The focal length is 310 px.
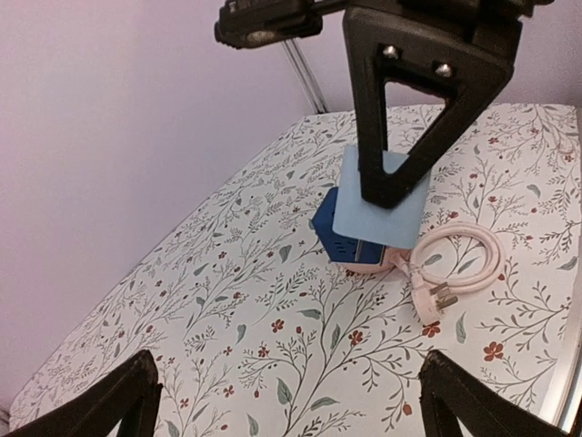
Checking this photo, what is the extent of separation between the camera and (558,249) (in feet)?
0.754

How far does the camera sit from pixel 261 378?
0.290m

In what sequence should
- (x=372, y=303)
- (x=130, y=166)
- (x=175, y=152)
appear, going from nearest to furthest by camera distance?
(x=372, y=303), (x=130, y=166), (x=175, y=152)

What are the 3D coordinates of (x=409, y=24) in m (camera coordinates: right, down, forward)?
(0.043, -0.067, 0.090)

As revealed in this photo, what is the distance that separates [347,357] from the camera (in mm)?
268

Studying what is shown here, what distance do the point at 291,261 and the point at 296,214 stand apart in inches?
4.12

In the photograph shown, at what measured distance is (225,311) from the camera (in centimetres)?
39.5

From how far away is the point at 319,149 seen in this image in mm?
649

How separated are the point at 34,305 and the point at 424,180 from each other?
0.715m

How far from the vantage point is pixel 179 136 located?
2.154 feet

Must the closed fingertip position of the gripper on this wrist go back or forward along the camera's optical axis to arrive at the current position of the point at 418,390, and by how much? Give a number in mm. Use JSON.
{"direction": "forward", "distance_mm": 120}

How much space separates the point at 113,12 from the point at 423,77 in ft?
2.275

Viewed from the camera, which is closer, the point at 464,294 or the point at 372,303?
the point at 464,294

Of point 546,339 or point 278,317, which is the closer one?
point 546,339

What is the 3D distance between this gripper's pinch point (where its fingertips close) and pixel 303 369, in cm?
21.3

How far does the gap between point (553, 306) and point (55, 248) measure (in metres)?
0.771

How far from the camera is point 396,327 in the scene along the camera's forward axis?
0.270m

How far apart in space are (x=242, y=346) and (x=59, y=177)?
1.595ft

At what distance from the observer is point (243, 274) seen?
1.442ft

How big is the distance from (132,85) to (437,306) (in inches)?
26.24

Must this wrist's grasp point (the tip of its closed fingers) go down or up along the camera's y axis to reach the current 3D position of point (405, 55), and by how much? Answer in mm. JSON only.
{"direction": "up", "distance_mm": 111}

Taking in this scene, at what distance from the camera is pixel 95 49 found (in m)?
0.497

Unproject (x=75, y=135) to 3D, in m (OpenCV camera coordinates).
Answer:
(-0.423, -0.157, 0.507)

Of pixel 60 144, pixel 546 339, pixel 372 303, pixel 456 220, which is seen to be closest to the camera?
pixel 546 339

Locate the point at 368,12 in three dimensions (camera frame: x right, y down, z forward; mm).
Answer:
(29, -73, 94)

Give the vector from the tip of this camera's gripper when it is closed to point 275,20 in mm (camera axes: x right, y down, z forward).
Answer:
(-6, -147, 39)
